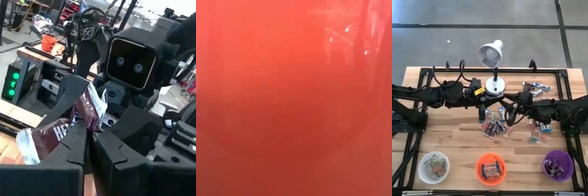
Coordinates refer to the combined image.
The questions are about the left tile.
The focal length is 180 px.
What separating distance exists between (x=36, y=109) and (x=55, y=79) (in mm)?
1950

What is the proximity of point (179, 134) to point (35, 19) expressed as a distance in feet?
17.761

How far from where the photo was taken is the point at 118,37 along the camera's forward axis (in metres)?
0.167

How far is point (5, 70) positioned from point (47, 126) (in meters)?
3.375

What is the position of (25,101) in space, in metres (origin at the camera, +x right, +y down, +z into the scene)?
(-0.893, 0.043, 2.064)

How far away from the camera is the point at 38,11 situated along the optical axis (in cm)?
514.0

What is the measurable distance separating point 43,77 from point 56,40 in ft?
6.285

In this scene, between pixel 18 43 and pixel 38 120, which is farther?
pixel 18 43

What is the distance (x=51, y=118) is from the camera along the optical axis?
0.137m

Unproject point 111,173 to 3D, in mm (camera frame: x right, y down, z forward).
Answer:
(5, 27, 64)

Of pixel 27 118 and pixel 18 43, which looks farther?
pixel 18 43

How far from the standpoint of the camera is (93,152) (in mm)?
87

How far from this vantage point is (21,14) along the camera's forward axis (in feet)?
16.386

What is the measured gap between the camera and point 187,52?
19.4 cm

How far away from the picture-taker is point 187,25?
192mm

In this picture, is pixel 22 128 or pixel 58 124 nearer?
pixel 58 124

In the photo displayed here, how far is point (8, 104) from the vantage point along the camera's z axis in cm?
74.1
